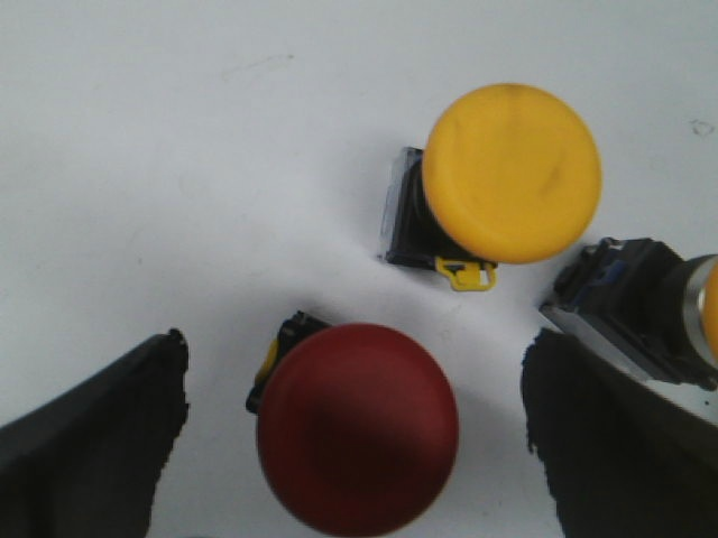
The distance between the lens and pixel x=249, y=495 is 16.9 cm.
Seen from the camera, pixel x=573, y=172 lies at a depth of 11.5 cm.
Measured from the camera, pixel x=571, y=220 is 11.4 cm away.
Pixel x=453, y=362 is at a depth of 18.3 cm.
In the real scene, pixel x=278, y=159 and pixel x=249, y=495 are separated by 10.6 cm, point to point.
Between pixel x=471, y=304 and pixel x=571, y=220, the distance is 7.7 cm.
